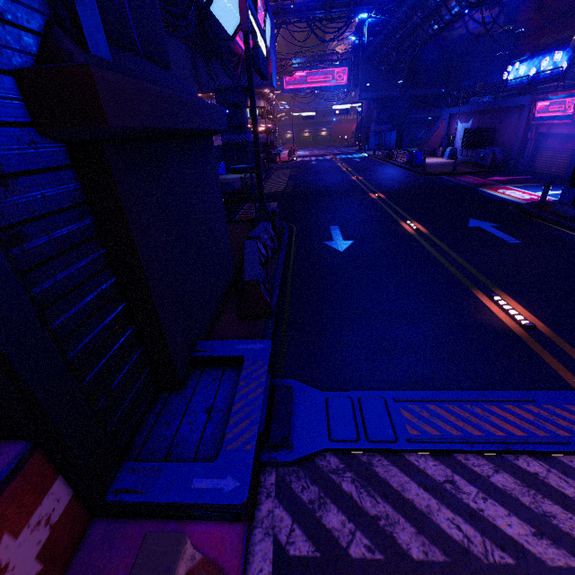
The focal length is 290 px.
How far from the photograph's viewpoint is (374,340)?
5.43m

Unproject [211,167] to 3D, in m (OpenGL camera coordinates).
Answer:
(-1.60, 2.52, -6.05)

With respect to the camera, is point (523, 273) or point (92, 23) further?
point (523, 273)

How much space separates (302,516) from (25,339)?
3.05 meters

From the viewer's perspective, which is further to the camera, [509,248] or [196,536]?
[509,248]

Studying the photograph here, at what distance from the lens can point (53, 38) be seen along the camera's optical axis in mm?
2572

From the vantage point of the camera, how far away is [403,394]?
4211mm

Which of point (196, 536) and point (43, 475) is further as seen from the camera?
point (196, 536)

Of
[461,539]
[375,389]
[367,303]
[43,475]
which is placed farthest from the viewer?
[367,303]

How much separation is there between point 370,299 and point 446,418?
325 cm

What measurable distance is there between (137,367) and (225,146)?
97.6 ft

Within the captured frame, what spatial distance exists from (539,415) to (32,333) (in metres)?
5.67

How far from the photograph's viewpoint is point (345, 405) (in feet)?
13.5

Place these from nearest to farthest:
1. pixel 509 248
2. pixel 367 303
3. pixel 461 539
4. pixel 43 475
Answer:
pixel 43 475 → pixel 461 539 → pixel 367 303 → pixel 509 248

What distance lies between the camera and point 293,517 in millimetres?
3016

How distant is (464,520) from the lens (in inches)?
114

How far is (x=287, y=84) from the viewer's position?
58.9 metres

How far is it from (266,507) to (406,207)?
46.3 feet

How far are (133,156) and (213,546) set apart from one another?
4.15 m

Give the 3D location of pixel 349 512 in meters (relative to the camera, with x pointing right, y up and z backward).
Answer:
(0.66, -2.37, -3.03)

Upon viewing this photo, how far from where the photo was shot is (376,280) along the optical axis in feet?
24.8

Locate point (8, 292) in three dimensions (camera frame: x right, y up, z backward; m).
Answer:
(-1.97, -0.03, -2.03)

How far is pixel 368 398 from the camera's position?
4195mm
